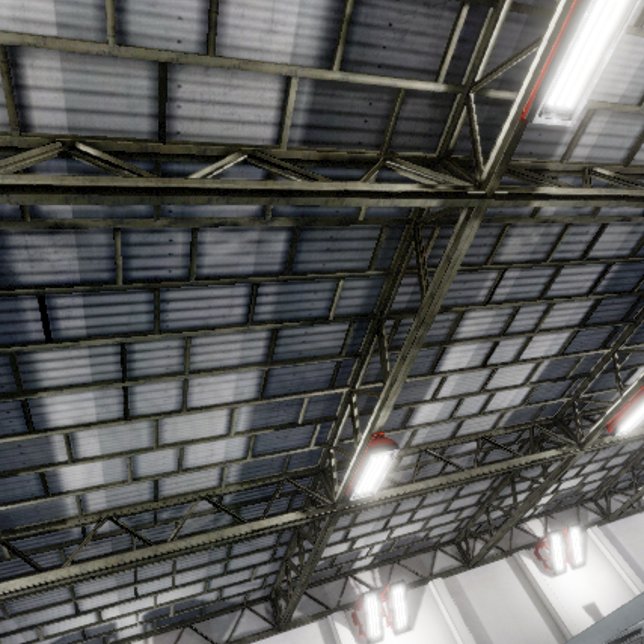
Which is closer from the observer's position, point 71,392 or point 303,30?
point 303,30

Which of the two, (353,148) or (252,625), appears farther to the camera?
(252,625)

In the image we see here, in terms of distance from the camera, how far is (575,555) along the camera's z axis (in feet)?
64.5

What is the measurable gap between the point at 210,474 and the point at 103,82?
7.82 m

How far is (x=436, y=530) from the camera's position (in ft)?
59.0

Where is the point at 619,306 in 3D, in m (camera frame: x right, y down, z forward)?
(6.87, -0.37, 11.69)

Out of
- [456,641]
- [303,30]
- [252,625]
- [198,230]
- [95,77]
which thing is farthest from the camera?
[456,641]

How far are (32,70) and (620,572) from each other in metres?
24.5

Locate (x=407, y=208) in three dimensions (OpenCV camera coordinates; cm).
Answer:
(126, -170, 728)

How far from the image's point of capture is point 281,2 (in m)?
4.82

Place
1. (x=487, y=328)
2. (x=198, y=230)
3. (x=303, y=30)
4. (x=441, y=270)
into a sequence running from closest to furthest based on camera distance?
(x=303, y=30) < (x=198, y=230) < (x=441, y=270) < (x=487, y=328)

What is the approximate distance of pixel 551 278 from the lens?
9.84 m

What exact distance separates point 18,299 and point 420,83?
566 cm

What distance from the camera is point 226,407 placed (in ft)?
28.6

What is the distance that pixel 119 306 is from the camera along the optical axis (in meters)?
6.50

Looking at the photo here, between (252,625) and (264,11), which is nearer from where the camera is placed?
(264,11)

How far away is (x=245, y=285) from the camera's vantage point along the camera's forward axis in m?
7.08

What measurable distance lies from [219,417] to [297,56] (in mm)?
6195

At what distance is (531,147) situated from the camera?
24.2 feet

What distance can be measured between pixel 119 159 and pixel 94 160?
36cm

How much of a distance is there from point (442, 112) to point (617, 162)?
3844 mm

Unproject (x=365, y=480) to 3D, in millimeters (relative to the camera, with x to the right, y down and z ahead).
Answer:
(809, 3040, 9425)

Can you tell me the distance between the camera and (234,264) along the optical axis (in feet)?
22.2
